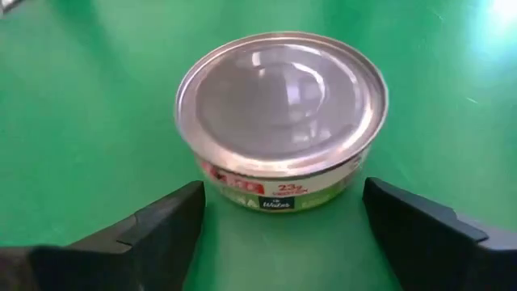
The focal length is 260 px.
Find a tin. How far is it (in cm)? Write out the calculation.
Position in the image: (281, 113)
Edge pixels: (190, 70), (363, 161)
Apparent size = √((363 - 190)² + (161 - 70)²) = 195 px
True size ≈ 8.0 cm
Distance from the camera = focal length · true size / apparent size = 260 · 8.0 / 195 = 10.7 cm
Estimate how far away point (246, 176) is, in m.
0.088
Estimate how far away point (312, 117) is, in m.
0.098
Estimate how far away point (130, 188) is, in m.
0.115
